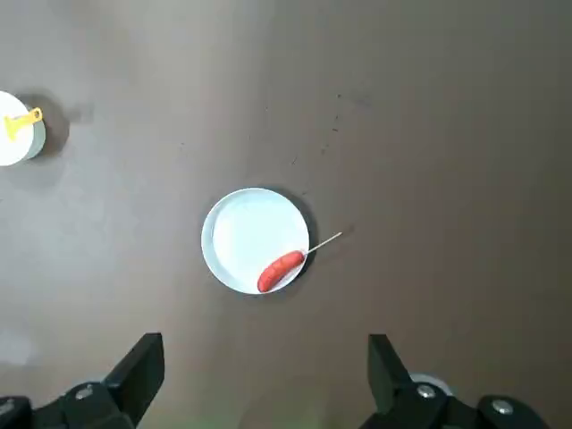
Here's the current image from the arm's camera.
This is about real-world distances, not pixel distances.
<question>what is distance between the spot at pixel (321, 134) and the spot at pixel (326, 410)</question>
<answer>~499 mm</answer>
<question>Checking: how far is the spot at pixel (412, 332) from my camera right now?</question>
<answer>610 mm from the camera.</answer>
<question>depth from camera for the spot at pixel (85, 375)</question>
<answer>Approximately 646 mm.</answer>
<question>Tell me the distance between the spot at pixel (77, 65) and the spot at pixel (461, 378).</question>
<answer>Looks like 862 mm.</answer>
